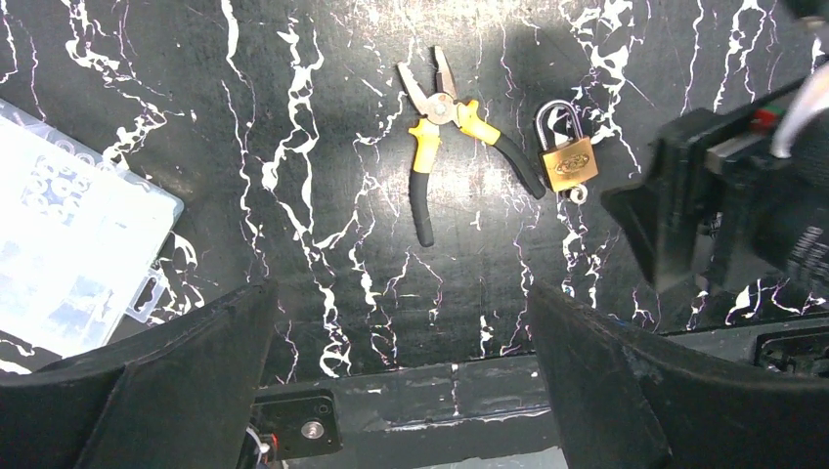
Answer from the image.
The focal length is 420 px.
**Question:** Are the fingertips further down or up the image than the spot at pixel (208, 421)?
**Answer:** up

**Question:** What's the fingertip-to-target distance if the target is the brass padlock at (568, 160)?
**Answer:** 21.5 cm

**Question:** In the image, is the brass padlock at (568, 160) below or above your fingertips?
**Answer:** above

